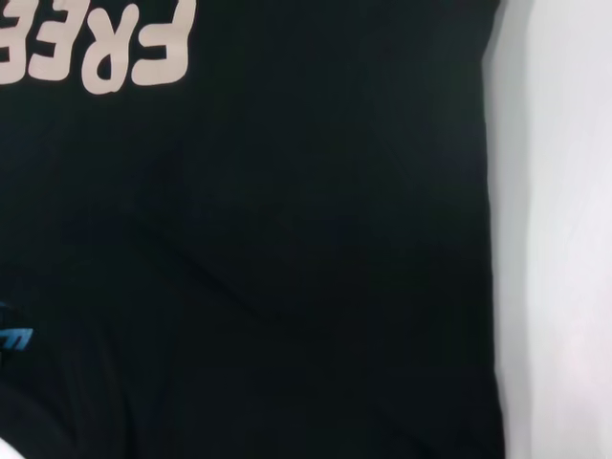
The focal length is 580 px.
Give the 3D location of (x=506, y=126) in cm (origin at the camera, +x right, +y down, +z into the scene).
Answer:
(7.3, -3.9, 21.9)

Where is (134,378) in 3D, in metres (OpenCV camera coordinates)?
(-0.080, 0.067, 0.264)

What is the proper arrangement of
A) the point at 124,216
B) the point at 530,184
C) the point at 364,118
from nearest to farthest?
1. the point at 530,184
2. the point at 364,118
3. the point at 124,216

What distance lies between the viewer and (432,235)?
221mm

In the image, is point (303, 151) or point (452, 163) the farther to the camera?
point (303, 151)

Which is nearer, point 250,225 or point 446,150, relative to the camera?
point 446,150

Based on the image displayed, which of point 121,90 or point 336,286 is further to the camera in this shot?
point 121,90

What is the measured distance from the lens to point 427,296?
0.217 meters

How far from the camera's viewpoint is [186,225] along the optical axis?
27.0 centimetres

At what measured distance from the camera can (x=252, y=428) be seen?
0.235 meters

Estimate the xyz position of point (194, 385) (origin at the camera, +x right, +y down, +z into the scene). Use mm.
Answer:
(-50, 67, 250)

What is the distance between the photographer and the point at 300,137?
0.254m

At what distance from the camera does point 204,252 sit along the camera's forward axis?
263 millimetres

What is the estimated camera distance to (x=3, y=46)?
0.353 m

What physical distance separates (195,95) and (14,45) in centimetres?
14.4

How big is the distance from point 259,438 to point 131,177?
0.141 m

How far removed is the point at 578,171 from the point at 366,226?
0.079 meters

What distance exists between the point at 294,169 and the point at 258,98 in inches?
1.64

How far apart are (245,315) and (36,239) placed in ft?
0.439

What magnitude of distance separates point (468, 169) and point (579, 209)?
4.1cm

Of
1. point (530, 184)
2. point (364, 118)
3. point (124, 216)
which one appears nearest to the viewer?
point (530, 184)

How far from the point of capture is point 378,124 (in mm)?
237

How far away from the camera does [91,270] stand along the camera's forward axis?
0.287 meters
